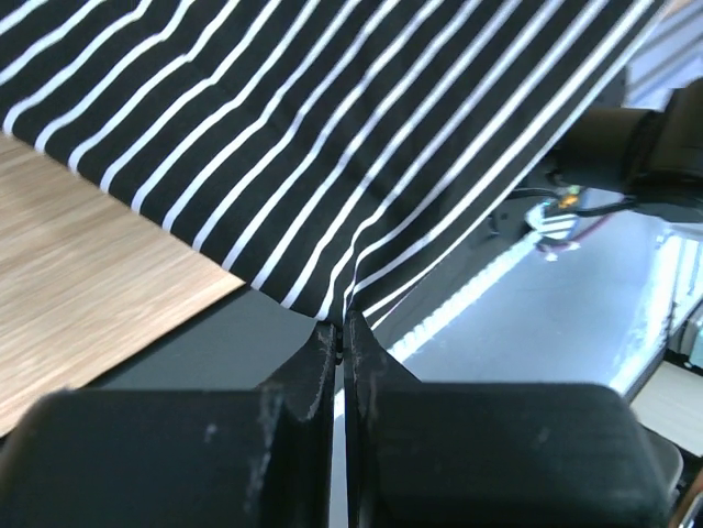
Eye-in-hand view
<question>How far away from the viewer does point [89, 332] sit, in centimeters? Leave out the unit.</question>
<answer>19.1</answer>
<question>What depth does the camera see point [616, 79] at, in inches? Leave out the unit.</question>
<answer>15.0</answer>
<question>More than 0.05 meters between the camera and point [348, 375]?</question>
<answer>yep</answer>
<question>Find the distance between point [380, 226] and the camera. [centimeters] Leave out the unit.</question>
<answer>14.5</answer>
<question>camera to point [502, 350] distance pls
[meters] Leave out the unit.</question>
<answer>0.421</answer>
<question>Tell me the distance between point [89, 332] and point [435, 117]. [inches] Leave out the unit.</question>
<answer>6.8</answer>
